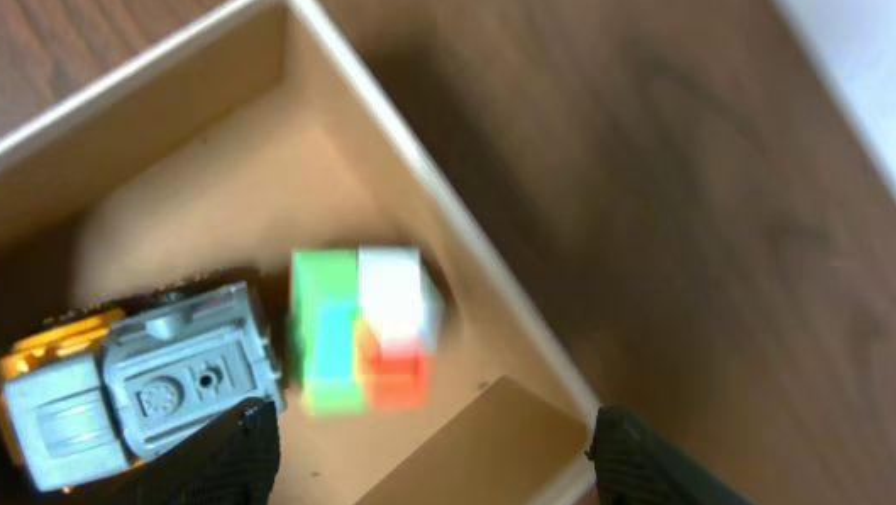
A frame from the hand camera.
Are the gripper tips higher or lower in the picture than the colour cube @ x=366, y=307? Lower.
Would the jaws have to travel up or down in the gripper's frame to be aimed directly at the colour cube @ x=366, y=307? Down.
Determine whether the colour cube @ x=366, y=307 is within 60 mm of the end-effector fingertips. No.
